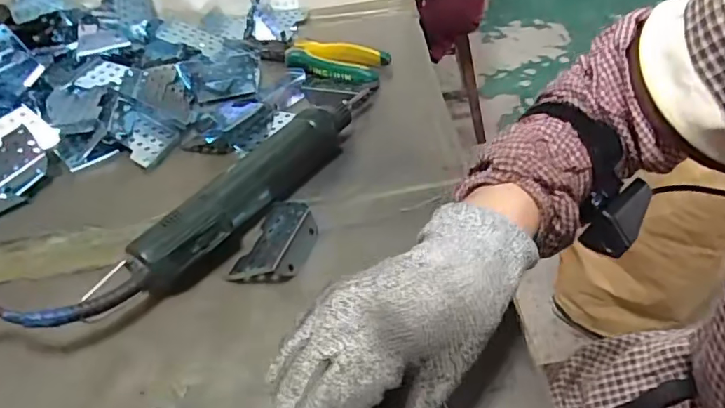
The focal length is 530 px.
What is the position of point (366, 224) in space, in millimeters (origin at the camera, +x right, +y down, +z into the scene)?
(3, 15, 403)

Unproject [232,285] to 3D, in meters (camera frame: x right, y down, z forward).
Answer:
(-0.090, 0.056, 0.377)

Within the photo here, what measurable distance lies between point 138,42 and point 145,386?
43.1 cm

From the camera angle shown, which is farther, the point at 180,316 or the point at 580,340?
the point at 580,340

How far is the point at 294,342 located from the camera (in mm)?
247

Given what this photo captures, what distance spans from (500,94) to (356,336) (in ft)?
5.357

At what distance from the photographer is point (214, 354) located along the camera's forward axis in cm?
34.5

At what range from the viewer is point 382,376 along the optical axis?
214 mm

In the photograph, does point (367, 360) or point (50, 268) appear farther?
point (50, 268)

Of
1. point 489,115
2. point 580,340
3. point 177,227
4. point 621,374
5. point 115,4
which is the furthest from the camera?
point 489,115

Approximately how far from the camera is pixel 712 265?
0.878 metres

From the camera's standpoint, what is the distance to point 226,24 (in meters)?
0.651

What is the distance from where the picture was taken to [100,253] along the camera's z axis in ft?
1.359

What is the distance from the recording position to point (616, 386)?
1.545ft

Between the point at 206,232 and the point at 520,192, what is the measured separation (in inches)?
8.37

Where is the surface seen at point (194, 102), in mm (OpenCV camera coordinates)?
(-171, -104, 544)

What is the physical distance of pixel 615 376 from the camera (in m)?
0.473

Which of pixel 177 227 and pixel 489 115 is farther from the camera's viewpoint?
pixel 489 115

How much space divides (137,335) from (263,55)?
13.32 inches

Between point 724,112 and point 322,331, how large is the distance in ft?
0.850

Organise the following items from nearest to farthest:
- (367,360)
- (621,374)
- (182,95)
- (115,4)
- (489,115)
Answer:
(367,360)
(621,374)
(182,95)
(115,4)
(489,115)

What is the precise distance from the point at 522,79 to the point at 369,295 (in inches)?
67.28

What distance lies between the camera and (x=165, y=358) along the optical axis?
34.7cm
